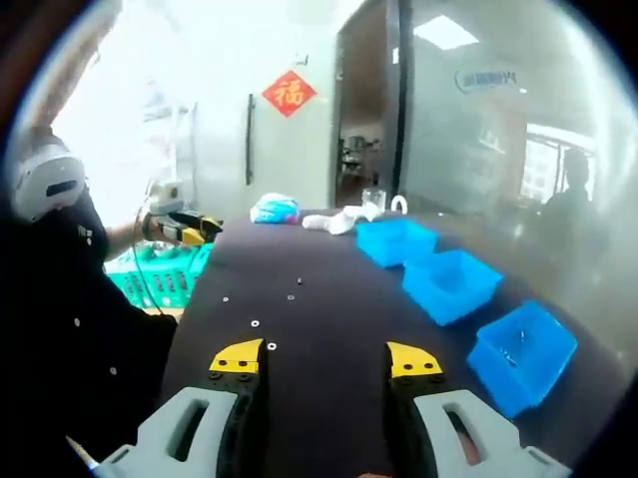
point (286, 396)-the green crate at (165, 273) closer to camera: point (286, 396)
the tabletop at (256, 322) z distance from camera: 254 mm
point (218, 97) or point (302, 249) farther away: point (218, 97)
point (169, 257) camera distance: 1234 mm
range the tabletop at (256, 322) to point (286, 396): 114 mm
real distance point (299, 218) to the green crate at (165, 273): 1109 mm
